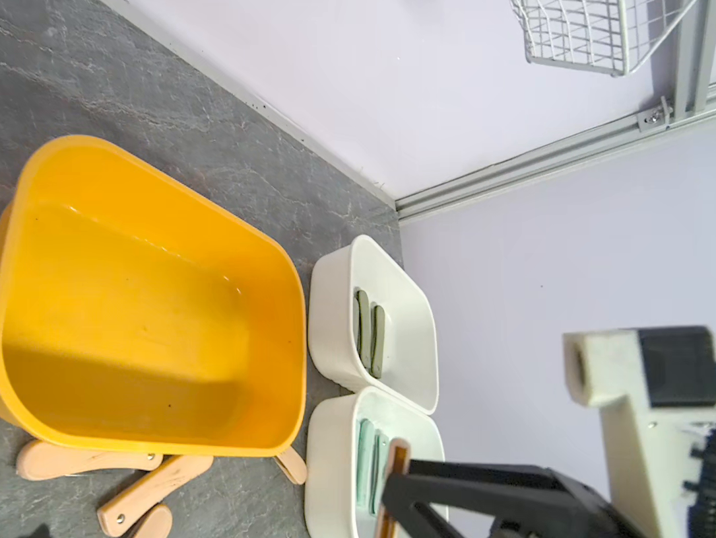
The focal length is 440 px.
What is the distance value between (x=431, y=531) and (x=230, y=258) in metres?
0.256

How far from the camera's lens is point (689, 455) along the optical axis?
190mm

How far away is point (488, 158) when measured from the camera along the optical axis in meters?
0.814

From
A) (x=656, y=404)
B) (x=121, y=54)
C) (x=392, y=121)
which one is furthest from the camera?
(x=392, y=121)

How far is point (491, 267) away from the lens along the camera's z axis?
830 millimetres

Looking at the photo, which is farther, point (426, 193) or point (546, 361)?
point (426, 193)

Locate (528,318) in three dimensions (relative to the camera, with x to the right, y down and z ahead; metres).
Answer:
(0.258, 0.078, 0.788)

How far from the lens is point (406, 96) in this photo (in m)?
0.622

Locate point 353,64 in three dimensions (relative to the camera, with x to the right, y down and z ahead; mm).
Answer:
(-12, -218, 544)

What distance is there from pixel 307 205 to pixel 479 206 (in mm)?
395

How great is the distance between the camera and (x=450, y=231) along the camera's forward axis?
2.871 ft

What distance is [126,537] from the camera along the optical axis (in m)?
0.262

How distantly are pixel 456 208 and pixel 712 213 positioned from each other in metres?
0.328

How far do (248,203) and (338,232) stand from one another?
0.185 metres

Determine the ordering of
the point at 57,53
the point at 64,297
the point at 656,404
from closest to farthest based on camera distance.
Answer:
the point at 656,404
the point at 64,297
the point at 57,53

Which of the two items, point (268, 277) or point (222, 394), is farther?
point (268, 277)

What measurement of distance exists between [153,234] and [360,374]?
0.253 metres

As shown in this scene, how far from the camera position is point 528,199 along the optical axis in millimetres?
828

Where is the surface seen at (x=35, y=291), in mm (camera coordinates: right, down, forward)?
(-200, 12, 241)

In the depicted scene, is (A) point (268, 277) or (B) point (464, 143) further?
(B) point (464, 143)

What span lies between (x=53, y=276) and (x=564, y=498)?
0.292 metres

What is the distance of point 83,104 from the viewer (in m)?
0.308

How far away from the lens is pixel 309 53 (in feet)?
1.679
